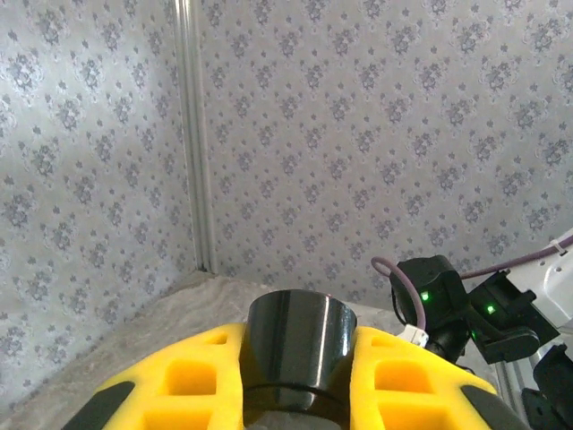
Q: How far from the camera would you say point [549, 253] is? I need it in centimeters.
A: 38.1 centimeters, roughly.
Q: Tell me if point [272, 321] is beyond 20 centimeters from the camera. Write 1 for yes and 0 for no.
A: 0
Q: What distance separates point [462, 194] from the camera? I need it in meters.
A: I'd estimate 0.712 meters.
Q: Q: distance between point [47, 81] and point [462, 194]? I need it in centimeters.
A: Just about 76.6 centimeters.
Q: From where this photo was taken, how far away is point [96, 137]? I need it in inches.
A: Its depth is about 25.0 inches.
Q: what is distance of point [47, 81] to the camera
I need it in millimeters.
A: It's 539 millimeters away.
